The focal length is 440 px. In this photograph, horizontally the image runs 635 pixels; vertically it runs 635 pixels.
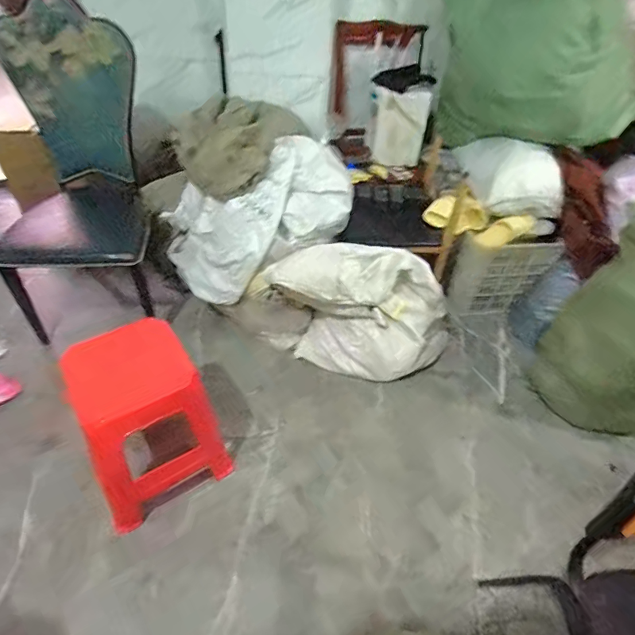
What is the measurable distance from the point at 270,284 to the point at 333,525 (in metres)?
0.764

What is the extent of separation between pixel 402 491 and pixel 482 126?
4.609ft

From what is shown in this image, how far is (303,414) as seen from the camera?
155.8 cm

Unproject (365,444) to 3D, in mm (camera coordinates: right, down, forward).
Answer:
(166, 438, 1527)

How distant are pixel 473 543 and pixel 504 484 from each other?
0.267 m

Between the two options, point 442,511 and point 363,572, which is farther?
point 442,511

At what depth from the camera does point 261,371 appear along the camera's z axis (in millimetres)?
1743

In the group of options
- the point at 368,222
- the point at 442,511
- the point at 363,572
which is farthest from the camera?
the point at 368,222

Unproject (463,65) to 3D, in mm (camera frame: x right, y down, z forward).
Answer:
(547, -949, 1659)

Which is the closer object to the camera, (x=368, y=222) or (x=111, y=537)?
(x=111, y=537)

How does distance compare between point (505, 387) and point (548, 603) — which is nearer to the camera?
point (548, 603)

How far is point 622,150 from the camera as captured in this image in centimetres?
187.7

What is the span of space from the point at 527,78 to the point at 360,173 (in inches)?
26.81

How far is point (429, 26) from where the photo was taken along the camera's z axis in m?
1.795

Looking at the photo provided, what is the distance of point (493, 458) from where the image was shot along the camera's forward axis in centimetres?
149.7

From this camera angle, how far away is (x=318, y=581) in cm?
117.5

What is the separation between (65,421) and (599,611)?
1508 millimetres

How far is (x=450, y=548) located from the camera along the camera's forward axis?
1252 mm

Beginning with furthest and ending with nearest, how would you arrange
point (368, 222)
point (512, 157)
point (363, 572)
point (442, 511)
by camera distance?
point (368, 222), point (512, 157), point (442, 511), point (363, 572)

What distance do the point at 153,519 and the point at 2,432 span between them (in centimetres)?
57.0

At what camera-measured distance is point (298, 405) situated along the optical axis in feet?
5.164

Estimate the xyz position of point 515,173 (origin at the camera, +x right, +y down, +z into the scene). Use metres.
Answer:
(0.713, -0.519, 1.590)

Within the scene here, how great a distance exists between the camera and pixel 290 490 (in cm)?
134.3
